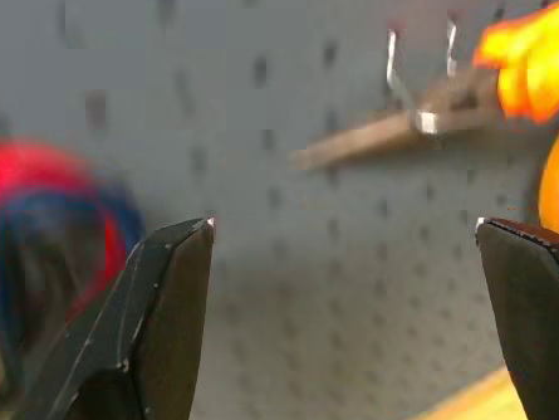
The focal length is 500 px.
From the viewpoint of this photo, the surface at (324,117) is 17.1 centimeters away.
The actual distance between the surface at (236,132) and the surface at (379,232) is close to 8.7 centimeters.
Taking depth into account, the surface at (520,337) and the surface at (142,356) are 6.4 centimeters apart.
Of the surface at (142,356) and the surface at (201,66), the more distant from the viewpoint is the surface at (201,66).
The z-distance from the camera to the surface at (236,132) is 16.1 centimeters.
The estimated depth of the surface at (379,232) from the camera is 21.6 centimeters.
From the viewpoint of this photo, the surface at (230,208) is 17.6 centimeters away.
